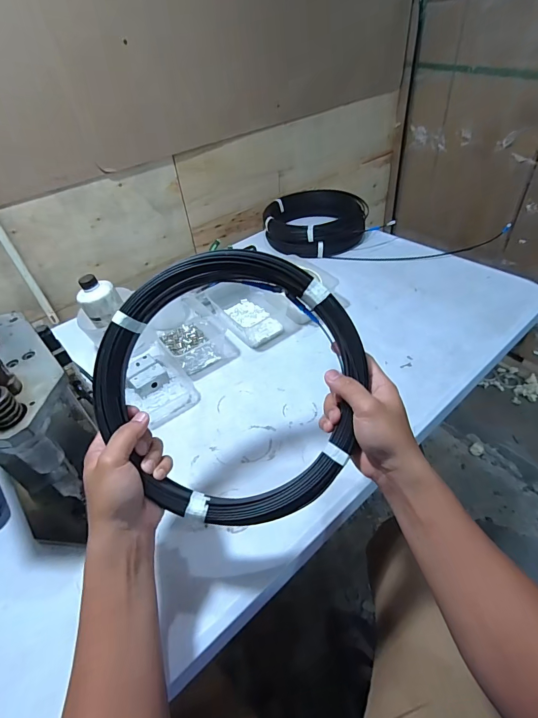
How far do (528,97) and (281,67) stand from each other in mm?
737

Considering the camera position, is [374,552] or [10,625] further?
[374,552]

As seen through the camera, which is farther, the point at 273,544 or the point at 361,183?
the point at 361,183

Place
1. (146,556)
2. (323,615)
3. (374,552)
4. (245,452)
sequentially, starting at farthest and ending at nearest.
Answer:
(323,615)
(374,552)
(245,452)
(146,556)

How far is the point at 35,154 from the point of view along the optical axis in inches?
30.95

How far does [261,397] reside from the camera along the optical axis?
0.67 m

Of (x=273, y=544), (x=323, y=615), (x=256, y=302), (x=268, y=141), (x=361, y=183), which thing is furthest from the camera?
(x=361, y=183)

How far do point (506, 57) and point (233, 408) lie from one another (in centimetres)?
130.8

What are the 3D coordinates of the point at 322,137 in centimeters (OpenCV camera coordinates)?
(18.2, -75.4, 125.5)

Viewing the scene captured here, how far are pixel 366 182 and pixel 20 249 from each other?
1.28 meters

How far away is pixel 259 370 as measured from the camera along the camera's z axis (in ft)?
2.36

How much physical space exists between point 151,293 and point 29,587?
404 mm

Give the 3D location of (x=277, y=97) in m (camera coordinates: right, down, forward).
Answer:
(0.025, -0.763, 1.078)

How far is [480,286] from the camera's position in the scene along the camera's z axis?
0.82 m

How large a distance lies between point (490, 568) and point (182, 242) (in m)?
1.05

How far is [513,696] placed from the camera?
0.31 metres

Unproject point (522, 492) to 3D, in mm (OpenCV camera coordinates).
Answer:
(821, 433, 1194)

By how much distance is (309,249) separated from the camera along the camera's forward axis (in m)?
0.96

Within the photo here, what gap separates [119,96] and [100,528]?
91.8cm

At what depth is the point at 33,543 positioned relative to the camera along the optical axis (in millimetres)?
502

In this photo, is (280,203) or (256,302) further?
(280,203)

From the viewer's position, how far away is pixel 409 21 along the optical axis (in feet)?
4.03

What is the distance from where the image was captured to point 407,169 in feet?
4.91
